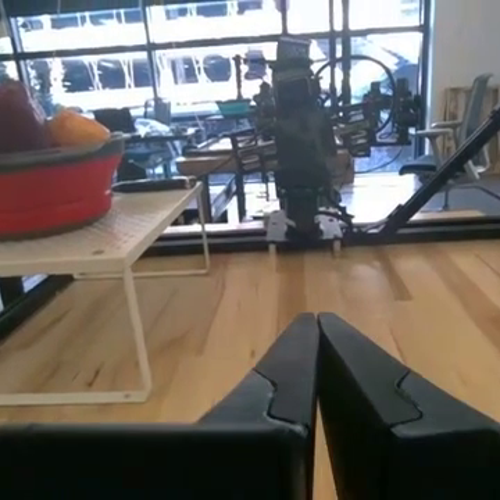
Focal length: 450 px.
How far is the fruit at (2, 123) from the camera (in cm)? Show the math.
Actual span ≈ 5.9 cm
Opposite edges: (0, 84), (5, 153)
Span in the image = sqrt((5 - 0)^2 + (153 - 84)^2) = 69 px
Depth = focal length * actual span / span in the image = 450 * 5.9 / 69 = 38.5 cm
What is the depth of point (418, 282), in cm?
59.8
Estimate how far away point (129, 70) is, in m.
4.02
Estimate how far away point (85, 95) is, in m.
4.07
